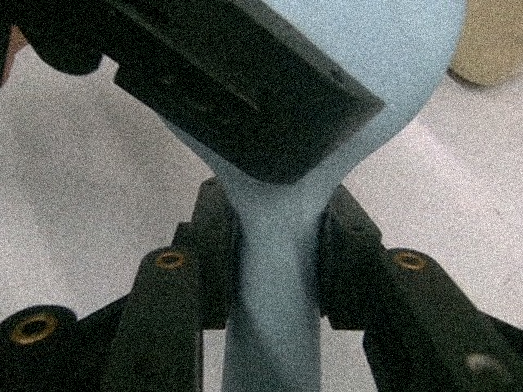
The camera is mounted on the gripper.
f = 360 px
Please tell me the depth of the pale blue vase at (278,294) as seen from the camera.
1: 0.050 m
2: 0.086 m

2

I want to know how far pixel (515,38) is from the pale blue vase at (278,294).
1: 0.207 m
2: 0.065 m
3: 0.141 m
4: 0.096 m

1

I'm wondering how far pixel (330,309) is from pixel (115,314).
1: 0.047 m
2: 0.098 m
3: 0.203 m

1

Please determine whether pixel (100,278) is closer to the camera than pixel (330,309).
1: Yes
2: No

2

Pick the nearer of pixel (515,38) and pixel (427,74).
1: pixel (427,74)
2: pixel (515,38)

1

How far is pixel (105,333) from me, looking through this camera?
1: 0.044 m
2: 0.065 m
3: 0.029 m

2

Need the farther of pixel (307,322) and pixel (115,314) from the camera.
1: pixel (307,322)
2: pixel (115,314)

1

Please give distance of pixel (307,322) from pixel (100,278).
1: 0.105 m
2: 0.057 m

1

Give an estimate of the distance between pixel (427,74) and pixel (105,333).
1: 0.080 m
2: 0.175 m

1

